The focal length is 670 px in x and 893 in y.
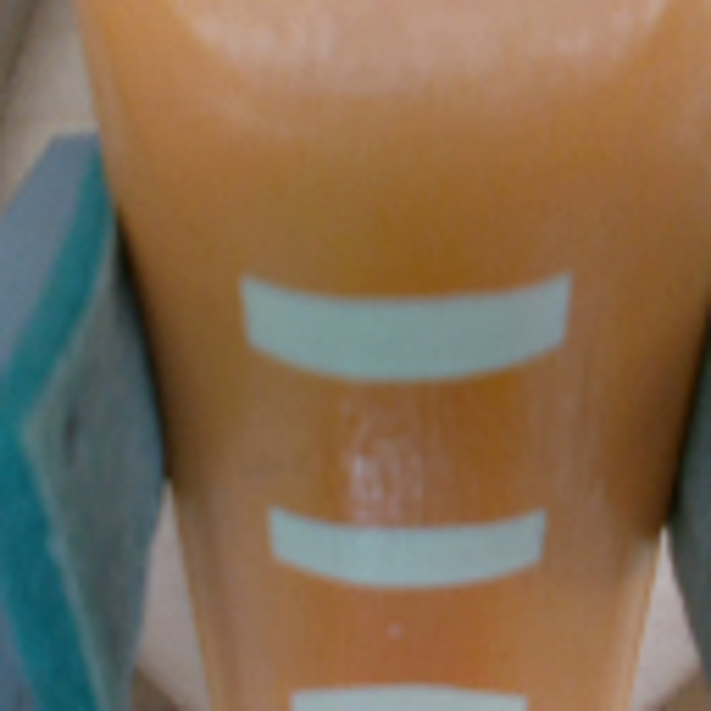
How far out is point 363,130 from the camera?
0.047 metres

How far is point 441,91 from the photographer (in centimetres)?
4.6

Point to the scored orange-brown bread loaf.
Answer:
[391,169]
